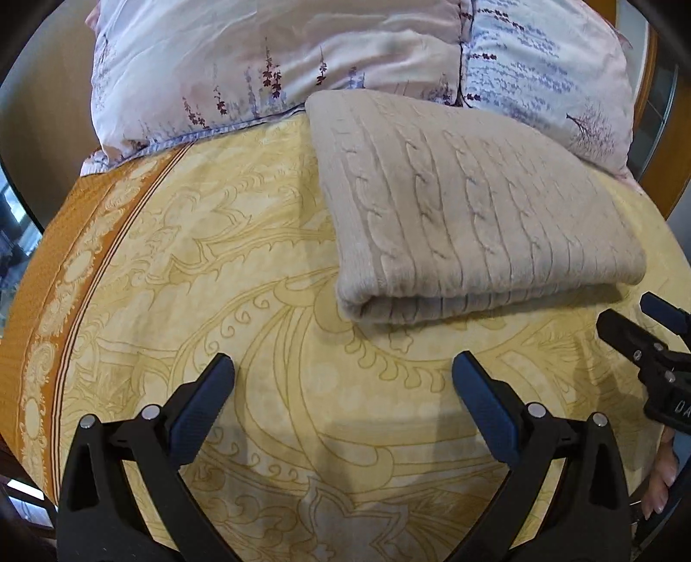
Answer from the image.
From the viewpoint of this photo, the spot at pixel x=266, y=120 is 26.1 cm away.
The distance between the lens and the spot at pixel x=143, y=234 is 16.6 cm.
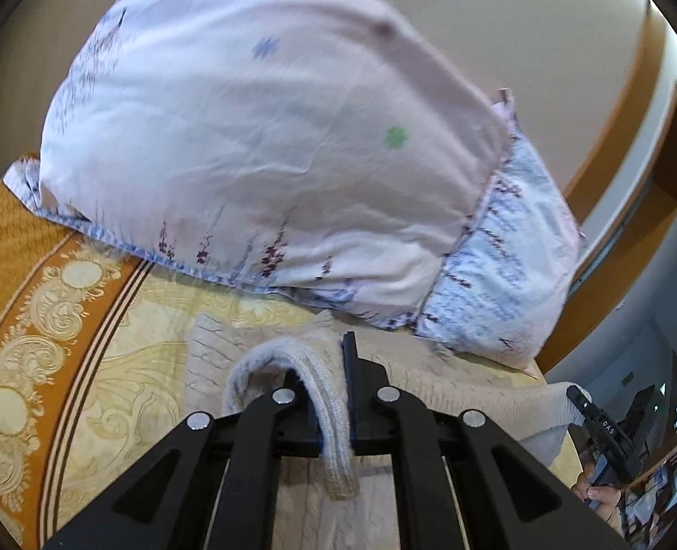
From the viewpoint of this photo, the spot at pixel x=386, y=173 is 23.7 cm away.
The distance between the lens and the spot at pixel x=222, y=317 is 24.0 cm.
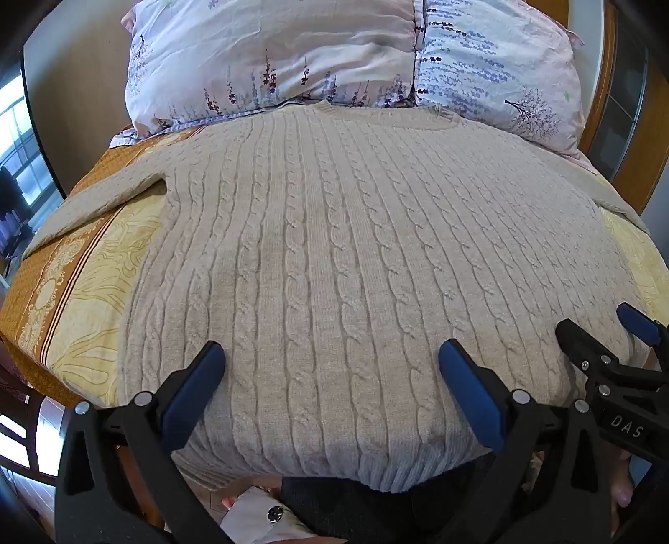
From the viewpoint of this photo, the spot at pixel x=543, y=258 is 14.1 cm away.
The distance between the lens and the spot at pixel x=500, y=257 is 14.1 cm.
